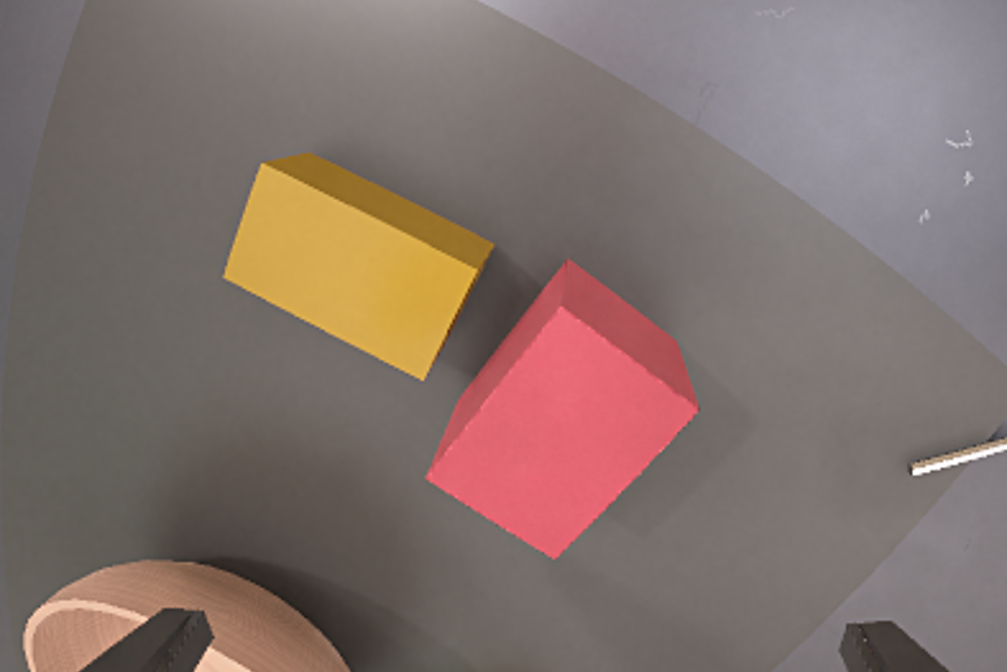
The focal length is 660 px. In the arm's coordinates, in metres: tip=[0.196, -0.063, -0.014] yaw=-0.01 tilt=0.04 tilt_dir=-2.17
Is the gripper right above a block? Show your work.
Block: pixel (563, 412)
Where the gripper would land: (537, 471)
Gap right in the image ≈ 0.005 m
Gap up in the image ≈ 0.013 m
Image right, in the arm's axes = (cos(yaw), sin(yaw)) = (cos(-0.01), sin(-0.01)) = (1.000, -0.010)
Image up, in the arm's axes = (-sin(yaw), cos(yaw)) = (0.010, 1.000)
Move = gap right · image right + gap up · image up = 0.005 · (1.000, -0.010) + 0.013 · (0.010, 1.000) = (0.005, 0.013) m
Goal = tip + move = (0.196, -0.063) + (0.005, 0.013) = (0.201, -0.050) m
Length of the move = √(0.005² + 0.013²) = 0.014 m
Lined up (within 0.02 m)? 0.014 < 0.02, so yes
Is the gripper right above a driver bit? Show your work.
Driver bit: pixel (967, 453)
Where the gripper would land: (537, 471)
Gap right in the image ≈ 0.117 m
Gap up in the image ≈ -0.016 m (as if seen from straight overhead; perspective puts the point's pixel above the landing spot)
Image right, in the arm's axes = (cos(yaw), sin(yaw)) = (cos(-0.01), sin(-0.01)) = (1.000, -0.010)
Image up, in the arm's axes = (-sin(yaw), cos(yaw)) = (0.010, 1.000)
Move = gap right · image right + gap up · image up = 0.117 · (1.000, -0.010) + (-0.016) · (0.010, 1.000) = (0.117, -0.017) m
Goal = tip + move = (0.196, -0.063) + (0.117, -0.017) = (0.313, -0.080) m
Length of the move = √(0.117² + (-0.017)²) = 0.118 m
Lined up (within 0.02 m)? 0.118 ≥ 0.02, so no
